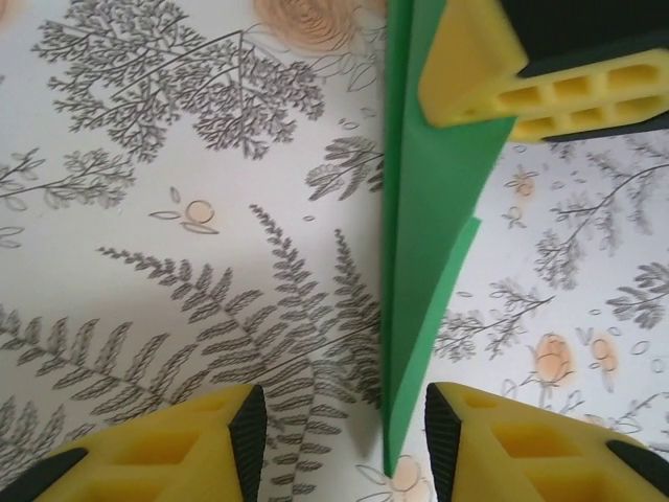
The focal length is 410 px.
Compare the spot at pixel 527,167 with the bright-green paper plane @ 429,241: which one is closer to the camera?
the bright-green paper plane @ 429,241
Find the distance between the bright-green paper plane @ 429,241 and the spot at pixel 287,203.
46 mm
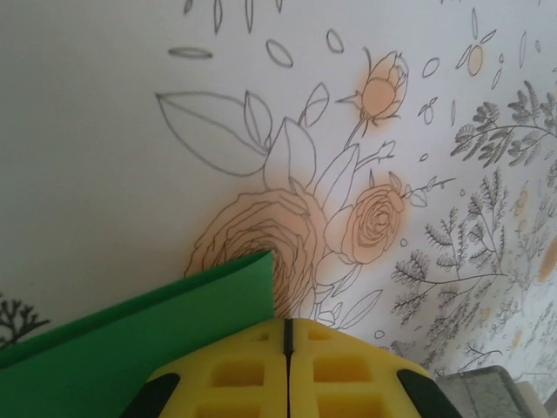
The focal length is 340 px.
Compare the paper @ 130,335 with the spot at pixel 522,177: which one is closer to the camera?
the paper @ 130,335
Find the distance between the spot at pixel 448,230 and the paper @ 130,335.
121 mm
